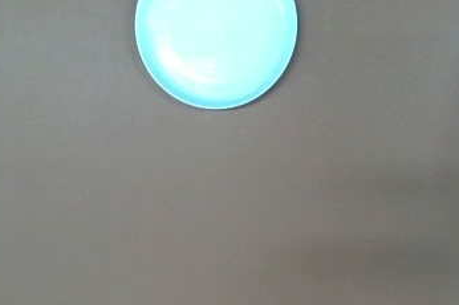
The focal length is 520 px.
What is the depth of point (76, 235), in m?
0.657
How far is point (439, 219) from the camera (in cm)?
63.0
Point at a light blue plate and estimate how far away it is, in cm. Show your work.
Pixel: (215, 20)
Edges: (135, 24), (296, 24)
Size in the image = 296 − 135 = 161 px
Actual size ≈ 18.4 cm
Depth = focal length × actual size ÷ size in the image = 520 × 18.4 ÷ 161 = 59.4 cm
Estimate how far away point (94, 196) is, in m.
0.646
